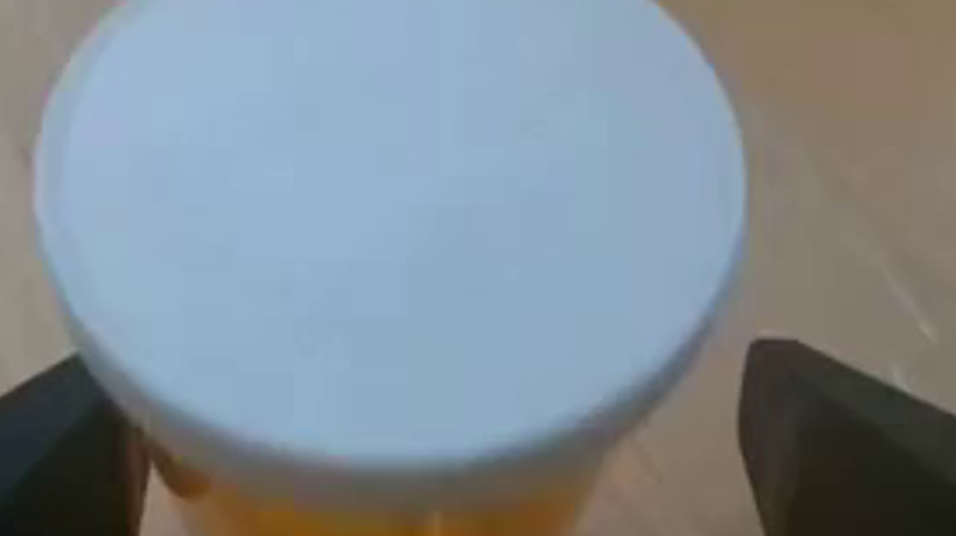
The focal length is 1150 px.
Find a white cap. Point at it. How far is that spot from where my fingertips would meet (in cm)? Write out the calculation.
Where the fingertips would meet: at (458, 410), depth ≈ 10.9 cm
White cap: at (393, 218), depth ≈ 7.1 cm
Forward = object depth - fingertip depth = 7.1 - 10.9 = -3.8 cm
Right of the fingertips ≈ -0.8 cm
Down from the fingertips ≈ -1.8 cm
Distance = √(forward² + right² + down²) = √((-3.8)² + (-0.8)² + (-1.8)²) = 4.3 cm
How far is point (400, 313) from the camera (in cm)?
6.6
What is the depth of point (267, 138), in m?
0.07
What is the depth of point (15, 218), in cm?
15.1
